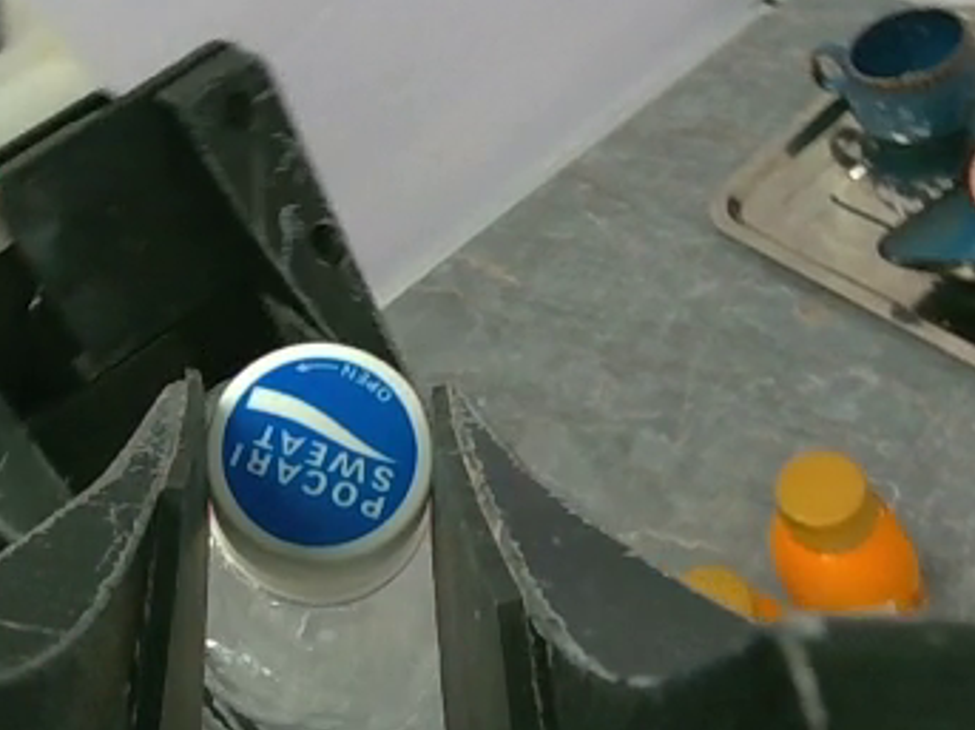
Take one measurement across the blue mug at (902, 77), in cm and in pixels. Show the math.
Actual size ≈ 8.9 cm
Endpoints: (879, 24), (930, 141)
Apparent size = sqrt((930 - 879)^2 + (141 - 24)^2) = 128 px
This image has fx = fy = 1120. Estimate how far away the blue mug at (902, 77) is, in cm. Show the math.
Distance from the camera = focal length * actual size / apparent size = 1120 * 8.9 / 128 = 77.9 cm
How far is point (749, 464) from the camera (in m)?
0.649
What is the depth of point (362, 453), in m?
0.118
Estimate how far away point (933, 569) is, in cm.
56.1
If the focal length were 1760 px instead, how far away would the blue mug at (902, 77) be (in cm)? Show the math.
Distance from the camera = focal length * actual size / apparent size = 1760 * 8.9 / 128 = 122.4 cm
